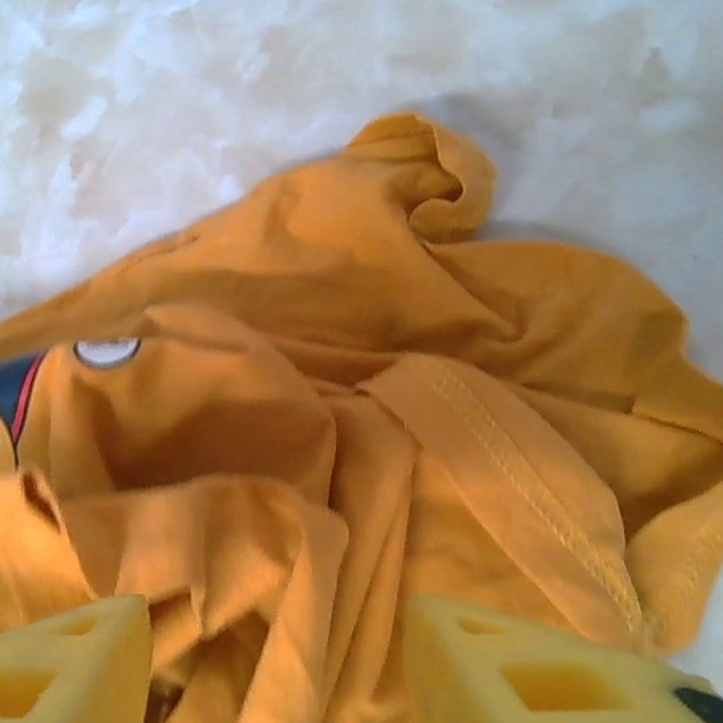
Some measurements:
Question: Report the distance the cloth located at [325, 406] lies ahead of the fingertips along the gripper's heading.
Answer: Around 0.091m to go.

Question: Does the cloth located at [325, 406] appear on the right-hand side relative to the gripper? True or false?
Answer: True.

